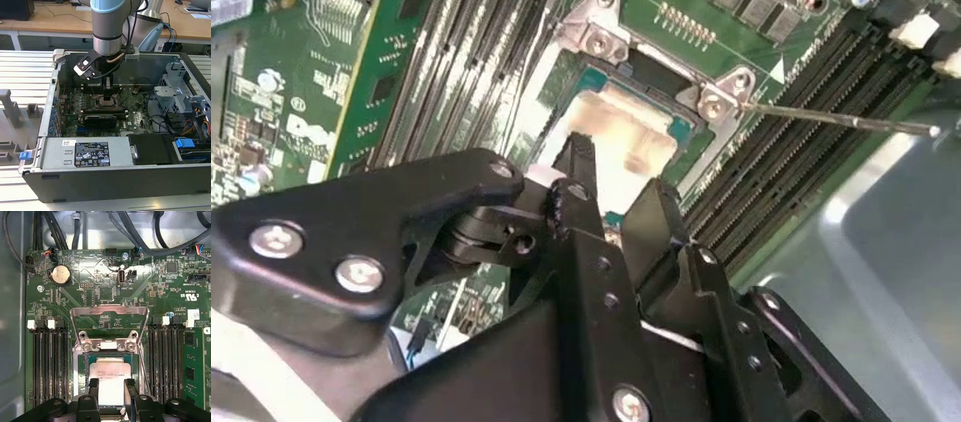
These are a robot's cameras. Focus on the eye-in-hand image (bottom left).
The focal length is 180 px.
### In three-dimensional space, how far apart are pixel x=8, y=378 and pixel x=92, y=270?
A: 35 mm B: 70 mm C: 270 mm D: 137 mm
D

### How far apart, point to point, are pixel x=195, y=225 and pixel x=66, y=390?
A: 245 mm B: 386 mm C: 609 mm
A

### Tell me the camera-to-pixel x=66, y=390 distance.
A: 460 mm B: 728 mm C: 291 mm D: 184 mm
D

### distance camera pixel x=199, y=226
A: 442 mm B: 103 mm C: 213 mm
C

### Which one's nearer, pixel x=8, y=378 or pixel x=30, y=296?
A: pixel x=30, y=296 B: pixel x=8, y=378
B

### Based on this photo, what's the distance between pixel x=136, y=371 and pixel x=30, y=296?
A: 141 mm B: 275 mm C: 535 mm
A

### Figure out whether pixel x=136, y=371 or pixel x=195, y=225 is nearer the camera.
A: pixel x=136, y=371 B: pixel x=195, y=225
A

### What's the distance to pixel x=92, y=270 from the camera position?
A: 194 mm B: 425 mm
A

